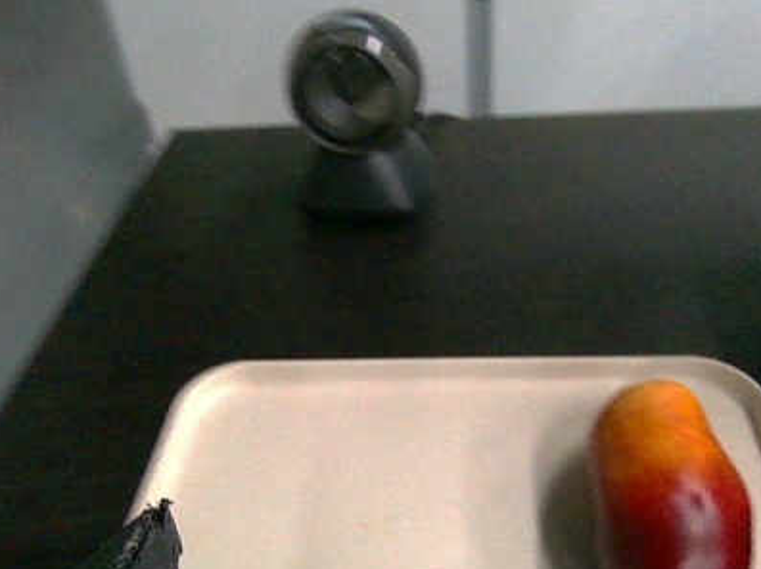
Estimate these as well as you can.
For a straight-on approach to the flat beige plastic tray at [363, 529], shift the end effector 3.4 cm to the left and 18.2 cm down.
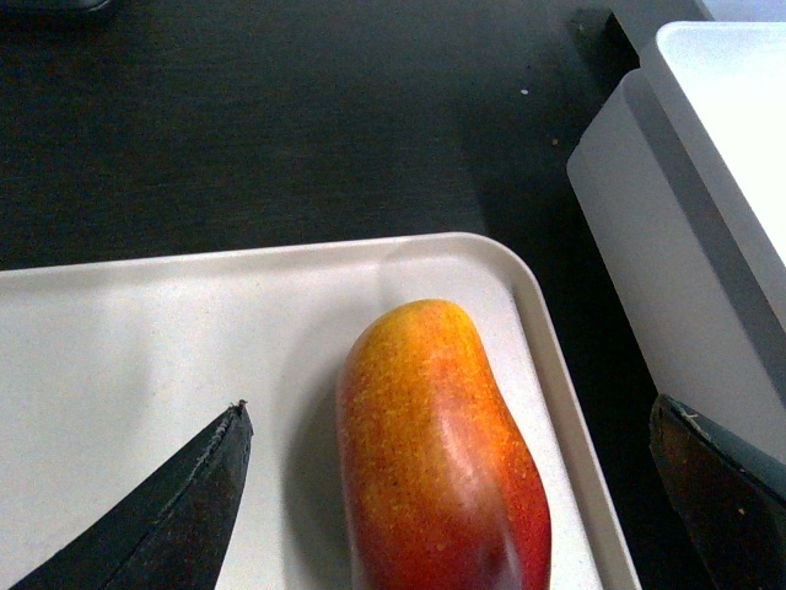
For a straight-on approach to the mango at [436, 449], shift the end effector 0.1 cm to the left and 2.7 cm down.
